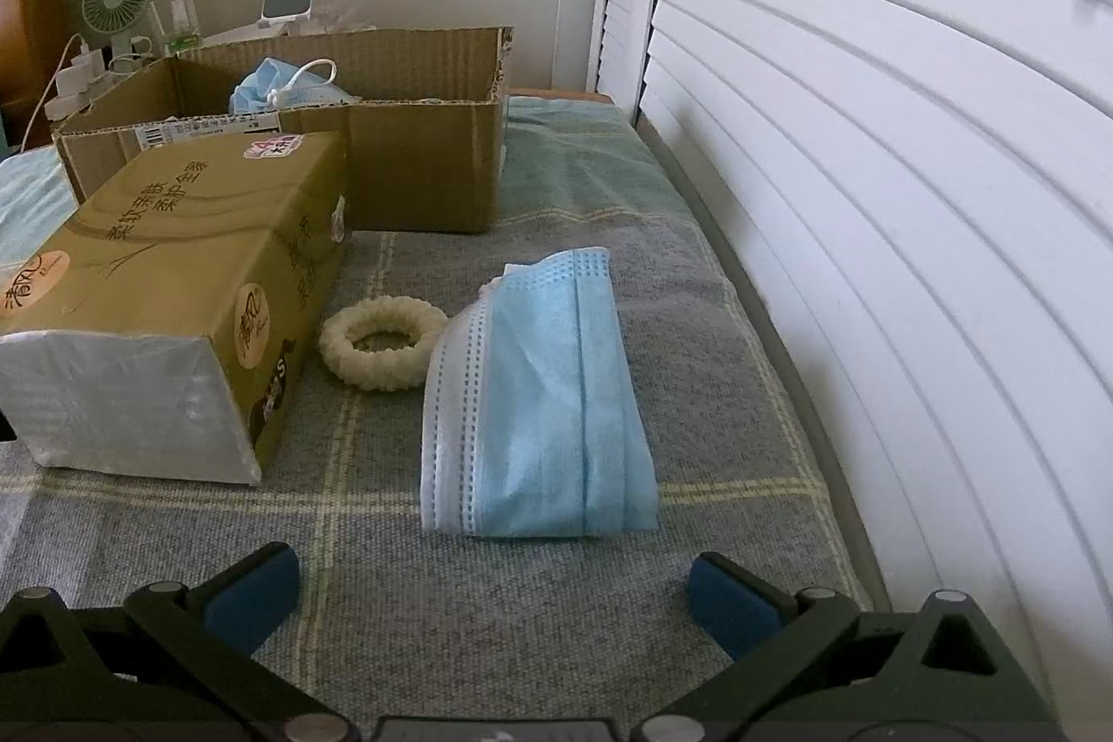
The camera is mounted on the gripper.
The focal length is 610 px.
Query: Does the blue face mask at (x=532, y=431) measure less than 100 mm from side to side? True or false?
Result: true
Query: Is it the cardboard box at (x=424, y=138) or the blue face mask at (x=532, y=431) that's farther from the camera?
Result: the cardboard box
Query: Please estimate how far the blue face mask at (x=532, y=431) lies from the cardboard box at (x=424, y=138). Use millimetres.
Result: 145 mm
